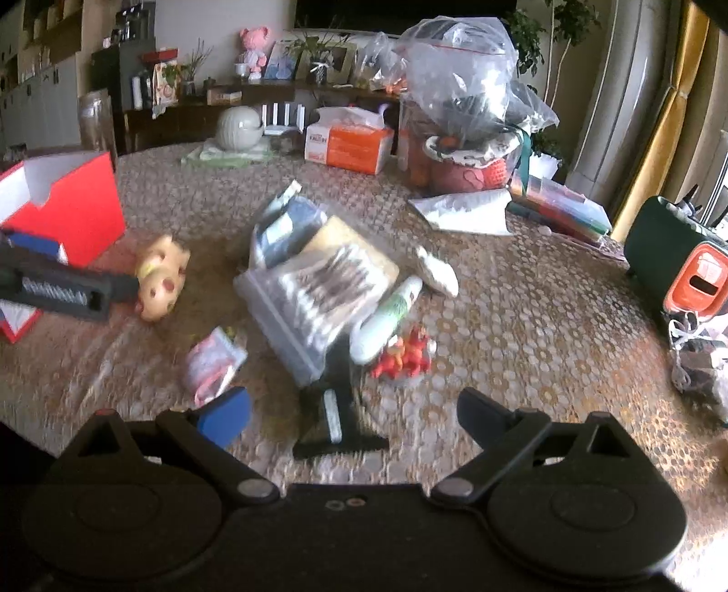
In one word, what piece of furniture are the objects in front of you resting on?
Table
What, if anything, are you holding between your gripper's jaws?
I am not holding anything between my jaws.
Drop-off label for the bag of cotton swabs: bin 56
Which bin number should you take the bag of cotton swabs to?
The bag of cotton swabs should go to bin 56.
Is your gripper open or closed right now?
It is open.
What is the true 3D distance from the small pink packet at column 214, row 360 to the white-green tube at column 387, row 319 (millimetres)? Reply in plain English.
About 123mm, straight-line.
